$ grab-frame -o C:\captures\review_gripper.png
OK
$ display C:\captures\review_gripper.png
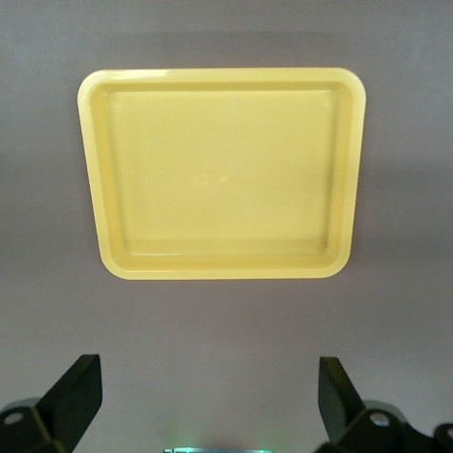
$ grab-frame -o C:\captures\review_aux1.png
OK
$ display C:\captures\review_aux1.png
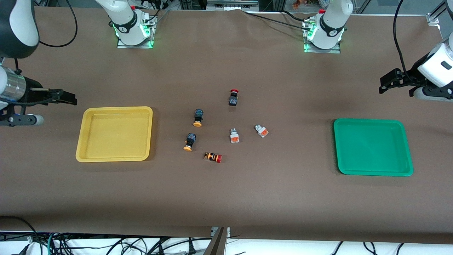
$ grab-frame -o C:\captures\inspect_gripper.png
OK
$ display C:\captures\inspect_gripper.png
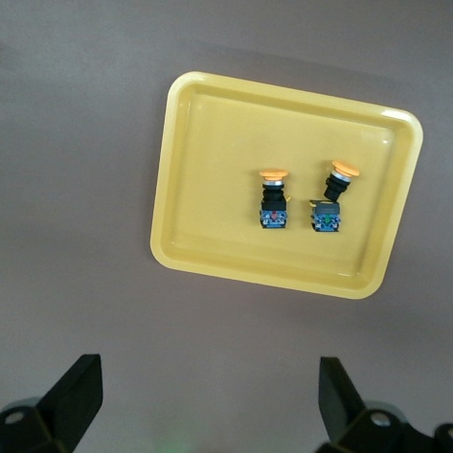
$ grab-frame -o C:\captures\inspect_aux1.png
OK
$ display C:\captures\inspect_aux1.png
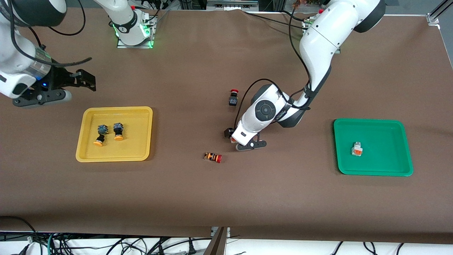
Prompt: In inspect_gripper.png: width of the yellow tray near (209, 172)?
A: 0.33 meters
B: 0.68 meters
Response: A: 0.33 meters

